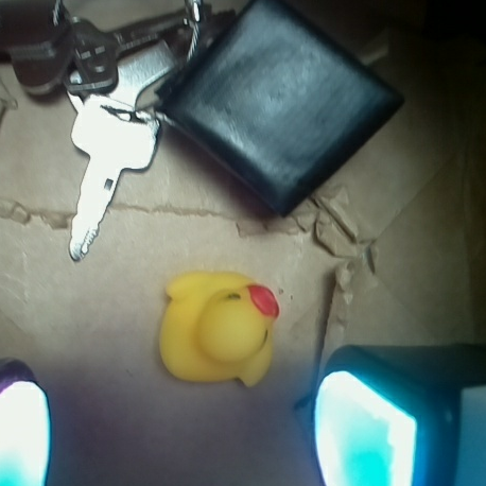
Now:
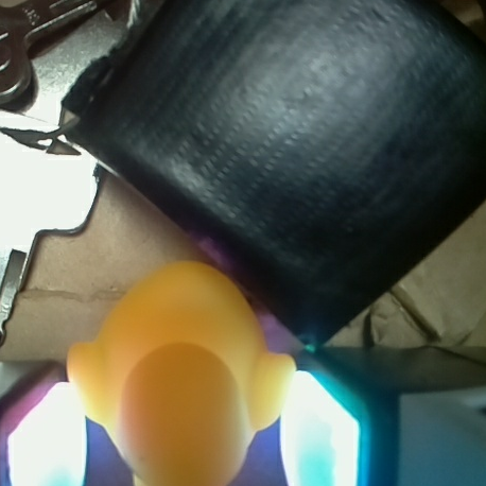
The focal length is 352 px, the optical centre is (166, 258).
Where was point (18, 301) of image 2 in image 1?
[108, 210]
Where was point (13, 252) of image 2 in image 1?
[107, 180]
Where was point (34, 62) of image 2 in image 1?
[119, 67]
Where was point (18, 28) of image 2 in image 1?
[111, 45]
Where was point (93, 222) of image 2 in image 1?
[155, 165]
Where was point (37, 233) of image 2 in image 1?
[121, 170]
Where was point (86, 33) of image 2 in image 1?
[152, 53]
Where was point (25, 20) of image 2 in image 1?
[115, 41]
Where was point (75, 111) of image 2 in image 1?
[163, 96]
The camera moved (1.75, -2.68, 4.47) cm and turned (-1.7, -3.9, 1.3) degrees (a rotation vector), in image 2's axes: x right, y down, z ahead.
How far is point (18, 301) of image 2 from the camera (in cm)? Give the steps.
Match in image 1: (108, 210)
Lens distortion: small
Corrected for the turn = (108, 210) rotated by (1.7, 3.9, -1.3) degrees = (131, 201)
Shift in x = 131 − 18 = 113 px
Pixels from centre = 131 − 166 = -35 px
Depth = (focal length × move right − pixels from centre × move ahead) / shift = (352 × 1.75 − (-35) × 4.47) / 113 = (616 − (-156.45)) / 113 = 772.45 / 113 = 6.8 cm
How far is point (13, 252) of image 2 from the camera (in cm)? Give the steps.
Match in image 1: (107, 180)
Lens distortion: small
Corrected for the turn = (107, 180) rotated by (1.7, 3.9, -1.3) degrees = (129, 171)
Shift in x = 129 − 13 = 116 px
Pixels from centre = 129 − 166 = -37 px
Depth = (focal length × move right − pixels from centre × move ahead) / shift = (352 × 1.75 − (-37) × 4.47) / 116 = (616 − (-165.39)) / 116 = 781.39 / 116 = 6.7 cm
